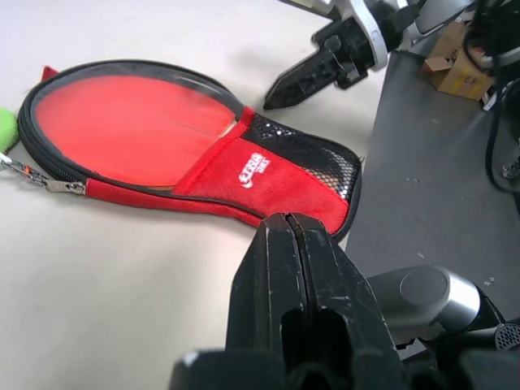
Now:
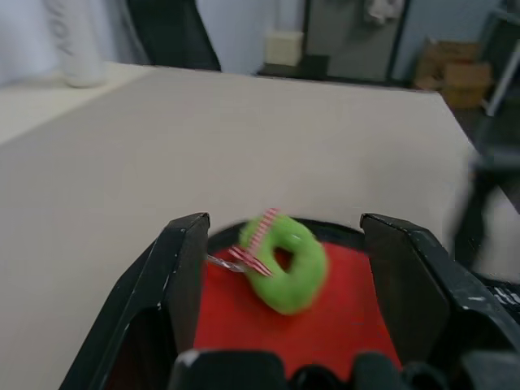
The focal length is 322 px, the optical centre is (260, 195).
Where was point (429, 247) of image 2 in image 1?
on the gripper
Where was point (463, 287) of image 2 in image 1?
on the gripper
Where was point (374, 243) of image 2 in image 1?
on the gripper
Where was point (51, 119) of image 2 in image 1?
out of view
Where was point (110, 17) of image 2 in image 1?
out of view
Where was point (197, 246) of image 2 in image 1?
on the gripper
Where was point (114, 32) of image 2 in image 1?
out of view
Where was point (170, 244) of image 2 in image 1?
on the gripper
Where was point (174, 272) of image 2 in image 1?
on the gripper
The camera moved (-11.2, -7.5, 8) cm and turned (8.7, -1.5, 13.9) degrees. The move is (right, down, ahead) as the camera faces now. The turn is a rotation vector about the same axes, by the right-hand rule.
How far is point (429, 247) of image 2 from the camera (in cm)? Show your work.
Match in image 1: it moves with the camera, so can't triangulate
Estimated depth ≈ 7.1 cm
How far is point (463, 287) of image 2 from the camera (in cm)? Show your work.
Match in image 1: it moves with the camera, so can't triangulate
Estimated depth ≈ 6.2 cm
